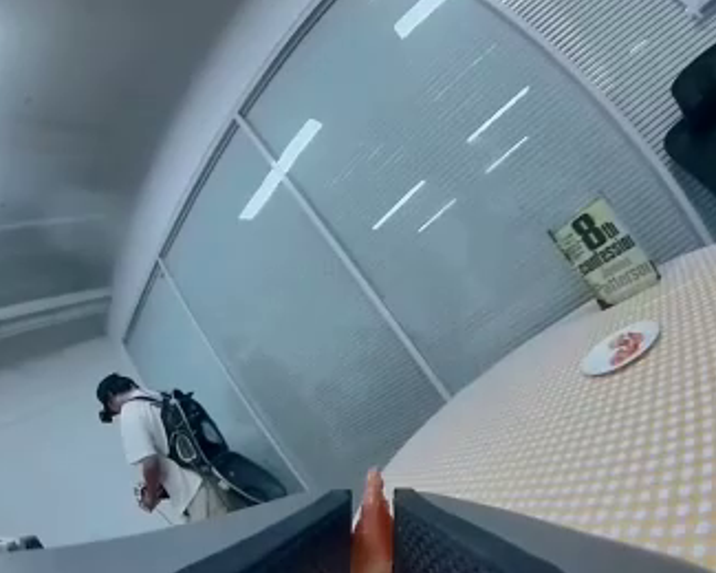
Does the photo show an orange shrimp? True or false?
True.
Do you see a plate anywhere? True or false?
True.
